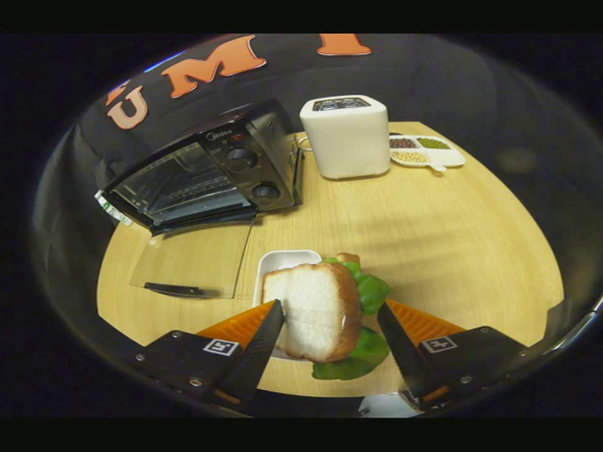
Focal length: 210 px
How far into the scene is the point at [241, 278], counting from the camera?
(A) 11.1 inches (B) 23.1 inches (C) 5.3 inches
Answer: A
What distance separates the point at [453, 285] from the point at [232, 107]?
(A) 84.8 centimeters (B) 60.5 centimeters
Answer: A
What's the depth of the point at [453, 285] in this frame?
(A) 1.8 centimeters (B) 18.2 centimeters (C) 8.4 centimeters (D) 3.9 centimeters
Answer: B
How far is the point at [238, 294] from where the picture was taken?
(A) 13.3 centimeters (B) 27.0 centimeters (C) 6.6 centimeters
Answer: B
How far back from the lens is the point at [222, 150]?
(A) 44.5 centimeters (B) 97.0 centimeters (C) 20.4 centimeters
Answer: C
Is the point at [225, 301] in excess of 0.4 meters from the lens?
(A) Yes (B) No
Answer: B
